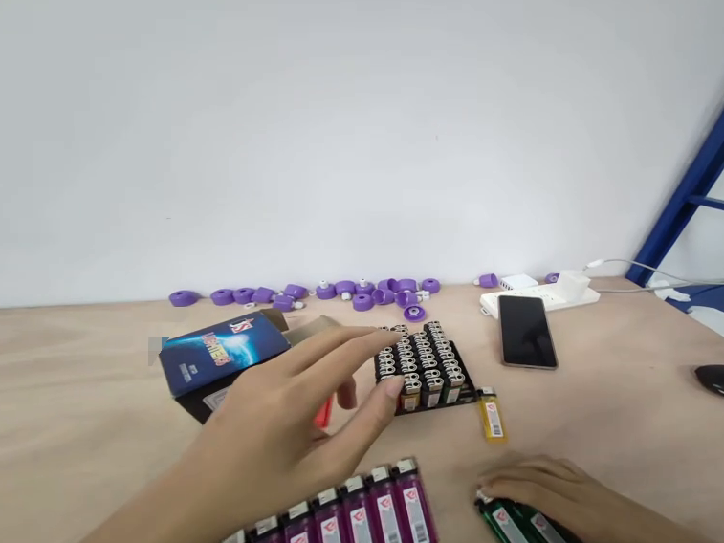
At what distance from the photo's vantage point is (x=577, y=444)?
0.27m

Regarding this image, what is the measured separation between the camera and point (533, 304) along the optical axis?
1.507ft

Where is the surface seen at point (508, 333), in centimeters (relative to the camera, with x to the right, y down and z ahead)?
(22.8, 13.0, 42.5)

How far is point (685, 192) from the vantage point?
0.43 m

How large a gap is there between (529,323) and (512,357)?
0.08m

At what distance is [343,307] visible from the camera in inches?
23.00

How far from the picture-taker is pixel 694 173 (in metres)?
0.41

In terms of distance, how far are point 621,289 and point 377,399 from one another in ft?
2.22

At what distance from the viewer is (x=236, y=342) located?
0.41m

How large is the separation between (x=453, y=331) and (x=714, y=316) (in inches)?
22.81

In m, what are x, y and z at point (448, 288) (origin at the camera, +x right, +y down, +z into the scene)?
(0.185, 0.048, 0.605)

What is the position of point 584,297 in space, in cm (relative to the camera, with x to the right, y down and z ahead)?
(41.3, 6.4, 47.4)

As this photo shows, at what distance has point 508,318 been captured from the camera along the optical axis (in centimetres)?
44.5

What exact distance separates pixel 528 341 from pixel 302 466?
0.38 metres

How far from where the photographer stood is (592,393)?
326 millimetres

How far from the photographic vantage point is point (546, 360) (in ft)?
1.24

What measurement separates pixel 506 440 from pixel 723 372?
34.1 cm

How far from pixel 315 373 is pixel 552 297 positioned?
1.681ft

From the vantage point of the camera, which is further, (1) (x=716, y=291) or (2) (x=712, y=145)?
(1) (x=716, y=291)
